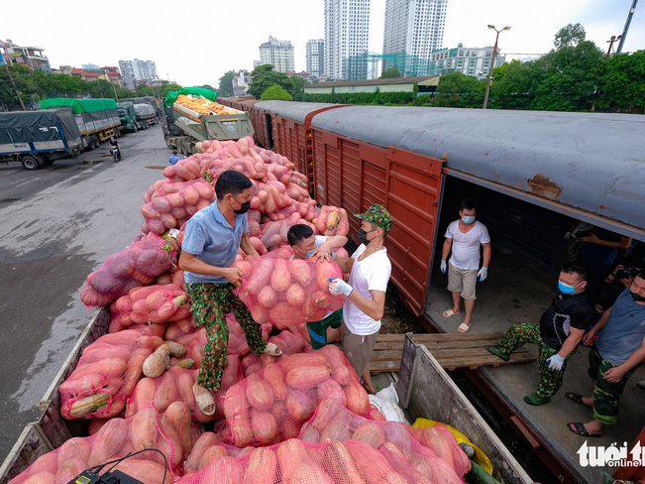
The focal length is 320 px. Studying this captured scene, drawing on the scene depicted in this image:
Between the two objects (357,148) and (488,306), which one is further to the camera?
(357,148)

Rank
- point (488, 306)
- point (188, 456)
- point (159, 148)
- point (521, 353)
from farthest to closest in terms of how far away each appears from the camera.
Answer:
point (159, 148)
point (488, 306)
point (521, 353)
point (188, 456)

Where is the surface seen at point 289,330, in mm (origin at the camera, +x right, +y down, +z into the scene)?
(-349, 942, 3390)

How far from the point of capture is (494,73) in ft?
127

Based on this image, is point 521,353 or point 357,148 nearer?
point 521,353

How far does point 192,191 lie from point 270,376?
3784mm

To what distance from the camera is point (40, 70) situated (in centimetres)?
3770

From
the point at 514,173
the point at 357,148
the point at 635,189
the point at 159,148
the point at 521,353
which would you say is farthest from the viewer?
the point at 159,148

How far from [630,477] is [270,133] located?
14.2 m

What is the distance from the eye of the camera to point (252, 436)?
7.00 feet

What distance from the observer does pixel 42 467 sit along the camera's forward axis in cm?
187

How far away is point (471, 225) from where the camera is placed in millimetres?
3847

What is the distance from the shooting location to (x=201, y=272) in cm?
230

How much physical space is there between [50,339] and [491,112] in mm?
6950

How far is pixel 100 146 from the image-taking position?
2242 cm

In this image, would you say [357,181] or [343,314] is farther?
[357,181]

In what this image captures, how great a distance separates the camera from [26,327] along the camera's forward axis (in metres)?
4.91

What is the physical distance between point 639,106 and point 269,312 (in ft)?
114

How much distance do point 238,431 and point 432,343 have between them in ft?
7.50

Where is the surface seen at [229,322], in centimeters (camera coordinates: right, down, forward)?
(-94, 81, 320)

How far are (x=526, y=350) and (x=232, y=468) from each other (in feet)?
11.0

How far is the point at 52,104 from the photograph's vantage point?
69.7 ft

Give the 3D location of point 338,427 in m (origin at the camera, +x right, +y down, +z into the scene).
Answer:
(0.10, 1.13, 1.94)
